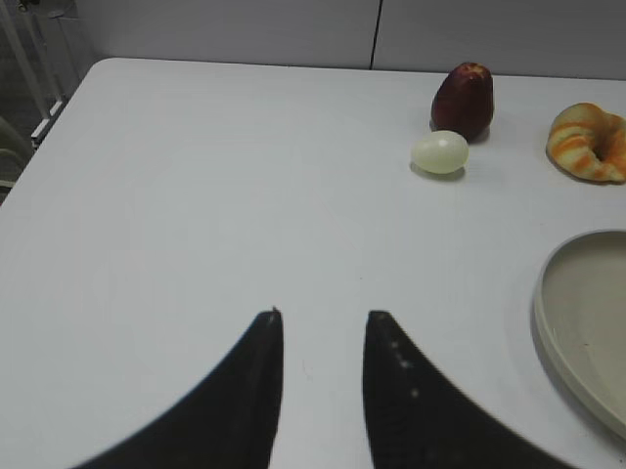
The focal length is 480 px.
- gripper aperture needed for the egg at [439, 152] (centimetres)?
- I'd say 6 cm.
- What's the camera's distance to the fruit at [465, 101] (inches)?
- About 20 in from the camera.
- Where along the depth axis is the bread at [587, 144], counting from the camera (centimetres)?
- 50 cm.
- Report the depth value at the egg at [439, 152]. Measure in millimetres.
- Estimated at 474 mm.
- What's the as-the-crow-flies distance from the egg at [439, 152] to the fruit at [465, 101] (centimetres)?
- Straight line: 7 cm.
